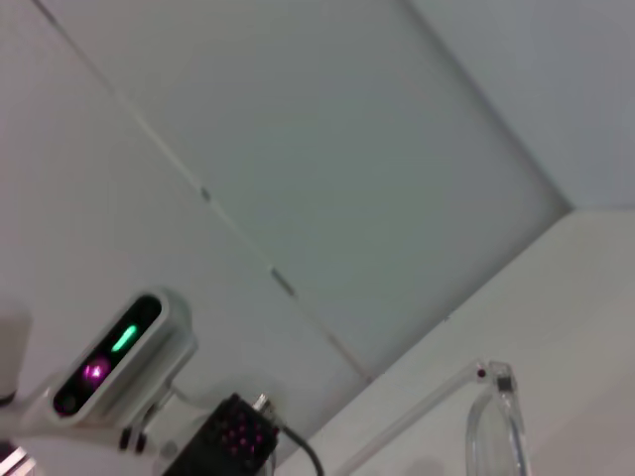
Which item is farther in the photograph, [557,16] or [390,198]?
[390,198]

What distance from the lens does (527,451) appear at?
0.500m

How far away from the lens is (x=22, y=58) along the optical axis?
689mm

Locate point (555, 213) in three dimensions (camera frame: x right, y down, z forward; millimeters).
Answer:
(324, -36, 849)

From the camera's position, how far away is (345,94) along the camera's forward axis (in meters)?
0.771

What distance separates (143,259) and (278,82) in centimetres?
27.5

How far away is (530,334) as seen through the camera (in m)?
0.655

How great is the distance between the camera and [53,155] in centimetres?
70.7

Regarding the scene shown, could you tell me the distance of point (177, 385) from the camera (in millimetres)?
761

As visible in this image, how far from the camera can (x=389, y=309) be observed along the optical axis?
2.658 ft

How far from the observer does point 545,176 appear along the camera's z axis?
32.96 inches

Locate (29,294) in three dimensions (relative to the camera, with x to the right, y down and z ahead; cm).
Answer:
(-34.9, 6.4, 71.8)

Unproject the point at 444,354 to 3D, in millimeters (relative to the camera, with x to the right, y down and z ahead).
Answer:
(150, 143, 746)

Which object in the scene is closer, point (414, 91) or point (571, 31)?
point (571, 31)

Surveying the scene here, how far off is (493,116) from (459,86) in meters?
0.063

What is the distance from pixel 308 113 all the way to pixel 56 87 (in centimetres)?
29.6

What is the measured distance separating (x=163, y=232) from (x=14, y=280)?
0.583 feet

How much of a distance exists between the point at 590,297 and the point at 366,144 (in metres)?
0.326

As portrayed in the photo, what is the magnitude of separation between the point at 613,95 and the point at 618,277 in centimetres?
18.6

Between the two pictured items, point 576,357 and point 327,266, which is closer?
point 576,357

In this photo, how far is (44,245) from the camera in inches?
28.17
